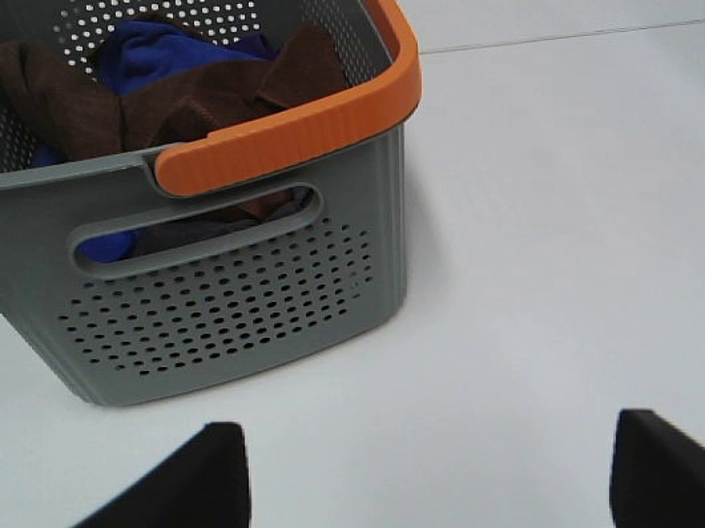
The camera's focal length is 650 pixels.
Lateral offset, tool tip to the grey basket seen at (228, 305) in centimetres?
Answer:
10.7 left
From the tips of the fingers, how far forward along the approach axis is the grey basket seen at (228, 305) in centimetres?
Answer:
24.5
